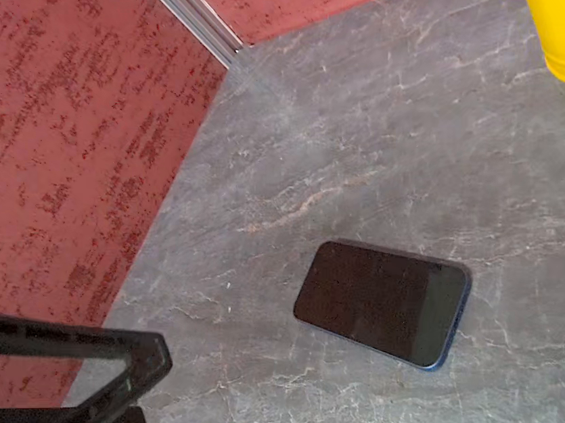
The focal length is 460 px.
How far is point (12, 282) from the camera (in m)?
0.575
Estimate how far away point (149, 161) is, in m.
0.697
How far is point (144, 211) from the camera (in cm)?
69.8
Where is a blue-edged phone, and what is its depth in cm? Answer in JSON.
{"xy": [386, 297], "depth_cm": 34.1}
